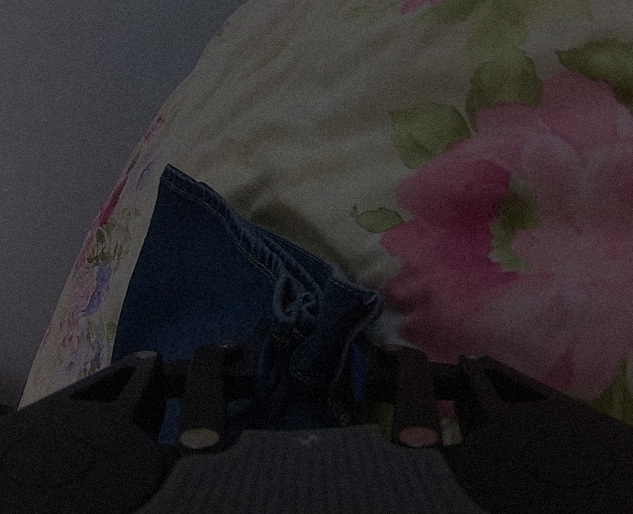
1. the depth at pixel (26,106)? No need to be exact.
Roughly 122cm.
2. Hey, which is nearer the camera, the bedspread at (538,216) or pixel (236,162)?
The bedspread at (538,216).
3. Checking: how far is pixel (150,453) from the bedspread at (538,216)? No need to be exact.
I'd say 14cm.
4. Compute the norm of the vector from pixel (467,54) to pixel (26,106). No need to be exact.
187cm or so.
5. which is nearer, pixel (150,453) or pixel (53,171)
It looks like pixel (150,453) is nearer.
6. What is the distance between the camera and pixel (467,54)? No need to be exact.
Close to 15cm.
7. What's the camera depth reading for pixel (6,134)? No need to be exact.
123cm from the camera.
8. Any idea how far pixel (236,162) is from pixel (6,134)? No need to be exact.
175cm
